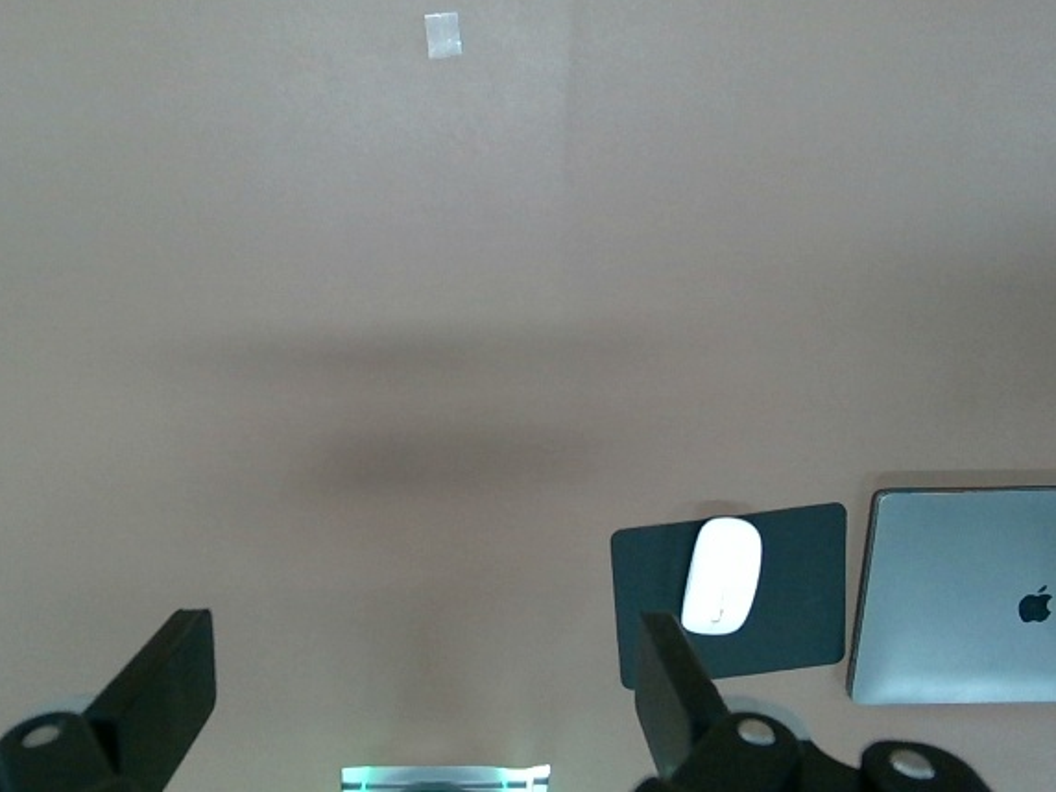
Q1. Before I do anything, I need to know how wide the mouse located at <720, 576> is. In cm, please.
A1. 6.2

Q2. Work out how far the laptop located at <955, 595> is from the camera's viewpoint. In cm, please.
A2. 63.0

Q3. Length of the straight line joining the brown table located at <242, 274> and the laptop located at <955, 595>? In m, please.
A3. 0.672

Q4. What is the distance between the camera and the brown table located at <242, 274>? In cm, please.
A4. 55.5

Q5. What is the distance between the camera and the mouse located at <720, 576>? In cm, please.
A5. 61.2

